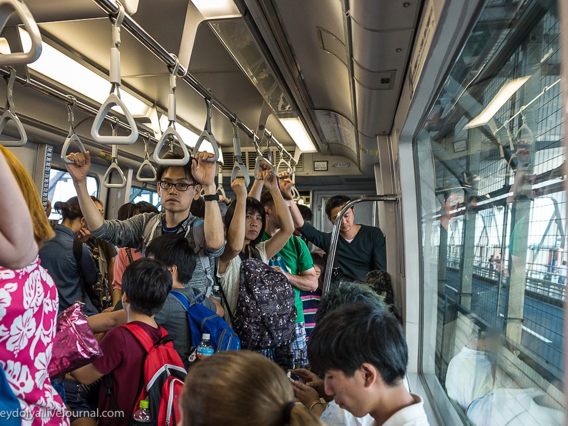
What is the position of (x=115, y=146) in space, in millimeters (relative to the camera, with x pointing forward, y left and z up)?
(3349, 1176, 461)

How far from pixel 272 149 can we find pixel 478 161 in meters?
5.88

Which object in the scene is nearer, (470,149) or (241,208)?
(470,149)

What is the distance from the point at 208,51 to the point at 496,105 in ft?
9.77

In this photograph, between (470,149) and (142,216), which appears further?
(142,216)

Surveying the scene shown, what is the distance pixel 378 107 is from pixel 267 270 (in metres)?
1.36

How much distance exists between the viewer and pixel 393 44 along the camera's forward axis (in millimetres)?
2112

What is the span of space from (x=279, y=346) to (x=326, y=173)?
5.12 metres

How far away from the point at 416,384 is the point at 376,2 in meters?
2.10

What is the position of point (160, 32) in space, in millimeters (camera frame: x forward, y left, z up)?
(3539, 912, 1333)

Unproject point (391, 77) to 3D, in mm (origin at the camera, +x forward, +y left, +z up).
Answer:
(2538, -572, 720)

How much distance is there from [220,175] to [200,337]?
3357 mm

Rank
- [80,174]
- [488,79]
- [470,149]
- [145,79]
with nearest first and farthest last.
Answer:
[488,79] → [470,149] → [80,174] → [145,79]

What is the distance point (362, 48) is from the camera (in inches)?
87.1

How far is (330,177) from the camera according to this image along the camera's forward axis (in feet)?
24.7

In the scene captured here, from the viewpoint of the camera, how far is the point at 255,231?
2.90m

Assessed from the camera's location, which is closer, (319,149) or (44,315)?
(44,315)

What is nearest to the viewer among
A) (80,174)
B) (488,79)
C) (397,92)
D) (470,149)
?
(488,79)

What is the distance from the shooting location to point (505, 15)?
1180 mm

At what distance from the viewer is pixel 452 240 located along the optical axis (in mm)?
2063

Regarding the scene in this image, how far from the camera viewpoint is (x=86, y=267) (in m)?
3.23

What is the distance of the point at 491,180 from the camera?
4.60 feet

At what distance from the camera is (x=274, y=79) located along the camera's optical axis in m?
3.35
